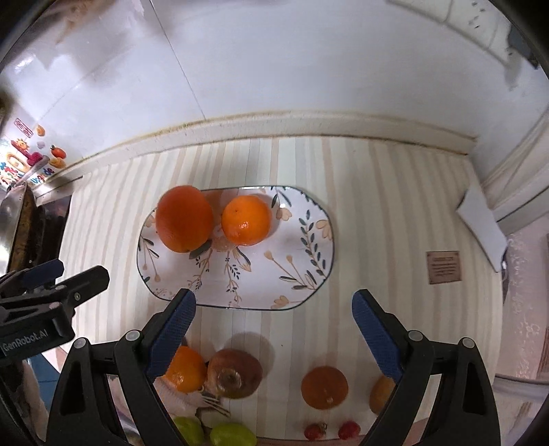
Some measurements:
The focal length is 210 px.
The camera sees the round orange-brown fruit at [324, 387] at a depth of eighteen centimetres.
The estimated depth of the smaller orange at [245, 220] from the camera is twenty-four centimetres.
In this image, the depth of the surface at [279, 328] is roughly twenty-five centimetres.
Along the camera's viewing axis, the surface at [254, 237] is twenty-four centimetres out.
